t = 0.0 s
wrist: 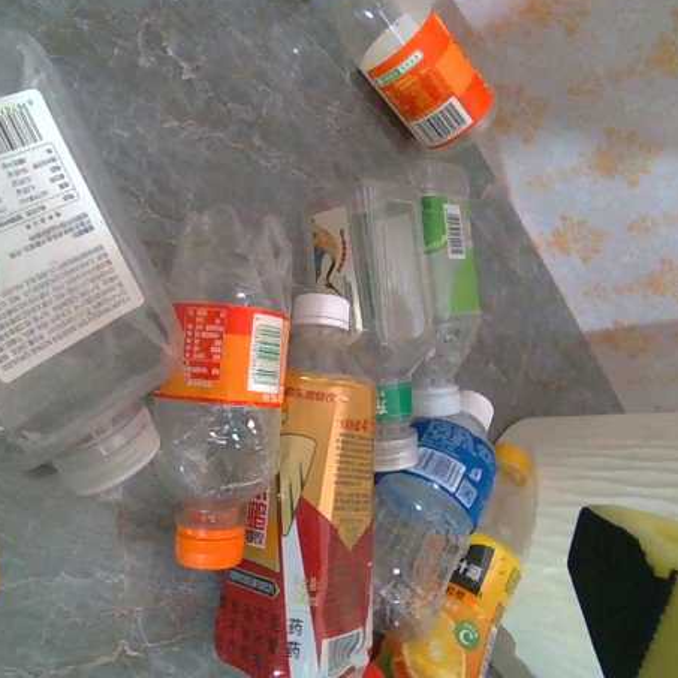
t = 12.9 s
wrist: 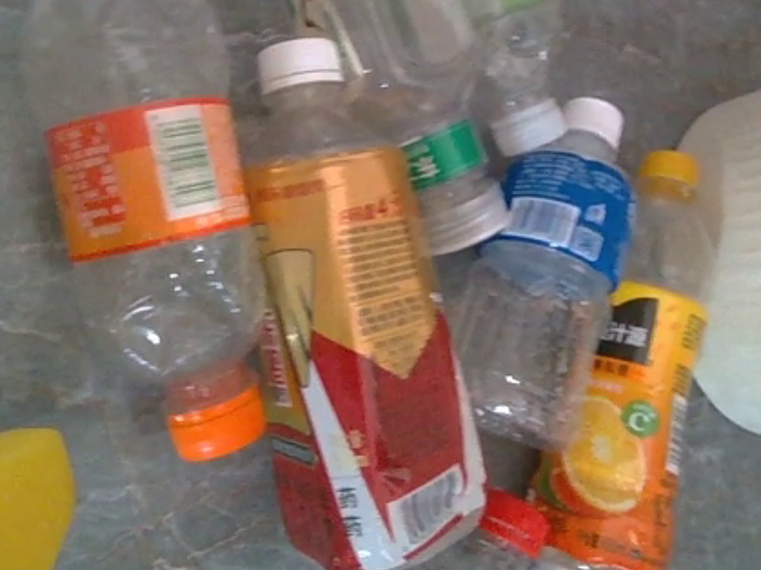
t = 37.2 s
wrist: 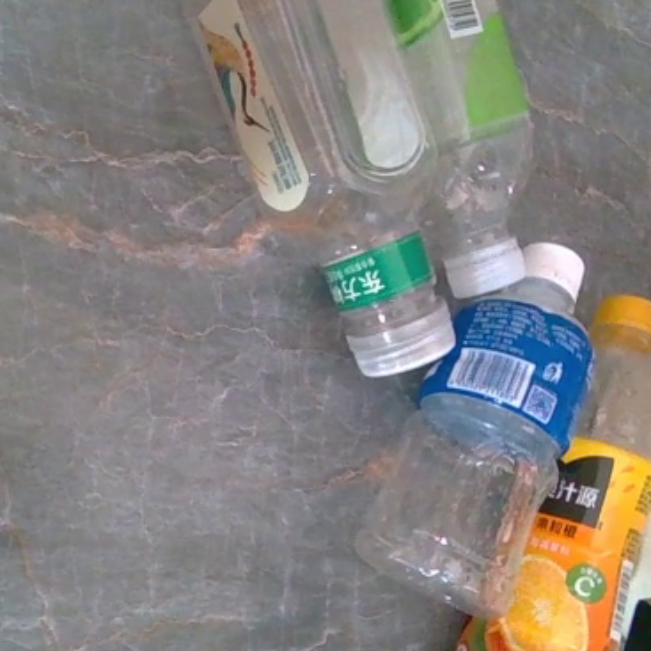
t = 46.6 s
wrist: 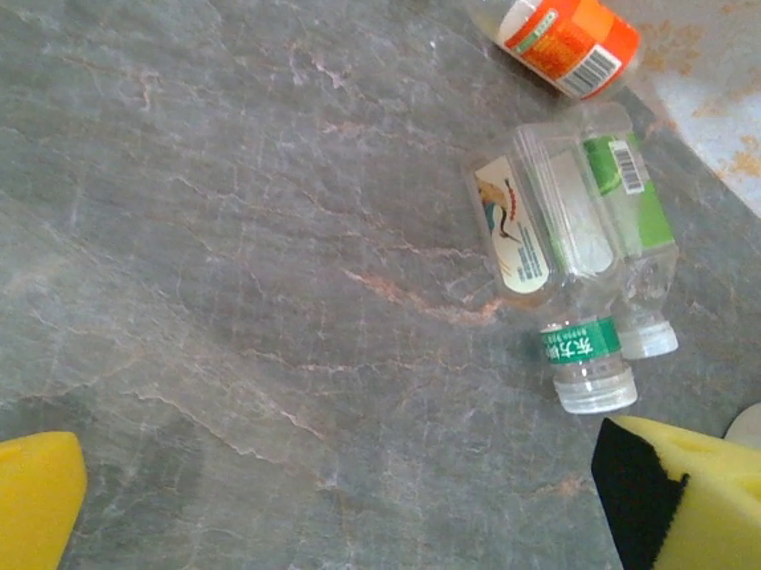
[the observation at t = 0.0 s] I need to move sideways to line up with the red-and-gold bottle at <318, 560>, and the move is 17 mm to the right.
